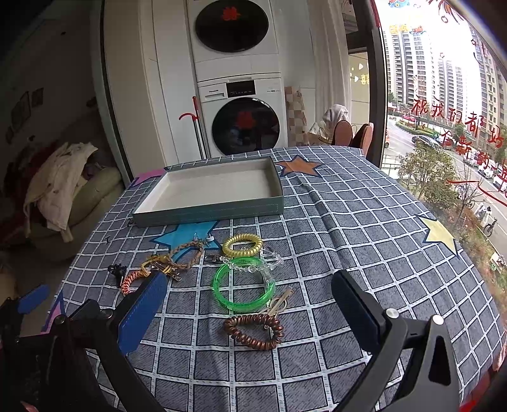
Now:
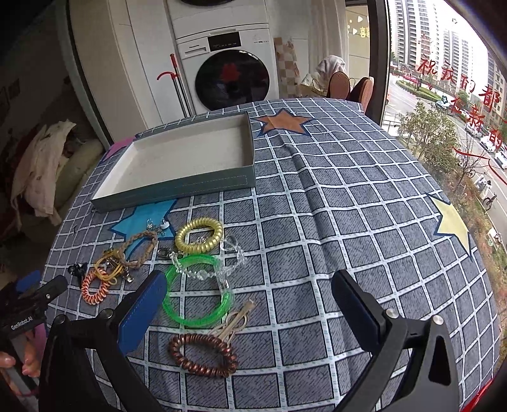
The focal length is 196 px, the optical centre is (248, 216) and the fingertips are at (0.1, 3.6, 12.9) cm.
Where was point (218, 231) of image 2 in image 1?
[259, 242]
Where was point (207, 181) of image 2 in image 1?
[245, 207]
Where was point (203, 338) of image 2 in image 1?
[254, 317]
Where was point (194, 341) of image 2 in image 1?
[245, 321]
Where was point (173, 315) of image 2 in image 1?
[226, 303]
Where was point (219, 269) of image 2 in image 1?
[264, 265]
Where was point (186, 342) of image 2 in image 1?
[238, 322]
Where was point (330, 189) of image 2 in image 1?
[340, 215]
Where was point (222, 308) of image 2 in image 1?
[267, 295]
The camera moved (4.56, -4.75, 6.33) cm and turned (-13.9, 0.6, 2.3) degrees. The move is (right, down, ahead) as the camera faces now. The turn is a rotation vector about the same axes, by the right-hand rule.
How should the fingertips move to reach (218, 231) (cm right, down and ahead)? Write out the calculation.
Match in image 1: (259, 242)
Lens distortion: small
Without the rotation = (259, 242) rotated by (13.9, -0.6, -2.3) degrees = (257, 194)
Disparity in x = 257 - 218 = 39 px
Pixels from centre = 257 - 248 = 9 px
Depth = (focal length * move right - pixels from centre * move ahead) / disparity = (196 * 4.56 - 9 * 6.33) / 39 = (893.76 - 56.97) / 39 = 836.79 / 39 = 21.5 cm
Right of the camera = (x - centre x) * depth / focal length = (218 - 248) * 21.5 / 196 = -3.3 cm
Down from the camera = (y - centre y) * depth / focal length = (231 - 216) * 21.5 / 196 = 1.6 cm
Offset = (right, down, depth) - fingertips = (-3.3, 1.6, 21.5) - (0.1, 3.6, 12.9) = (-3.4, -2.0, 8.6) cm
Between the fingers? no
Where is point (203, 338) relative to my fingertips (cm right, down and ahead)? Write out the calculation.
Match in image 1: (254, 317)
Lens distortion: too large to triangulate
Depth ~ 14.0 cm
Right of the camera ~ -3.8 cm
Down from the camera ~ 10.5 cm
Offset = (right, down, depth) - fingertips = (-3.8, 10.5, 14.0) - (0.1, 3.6, 12.9) = (-3.9, 6.9, 1.1) cm
Between the fingers? no
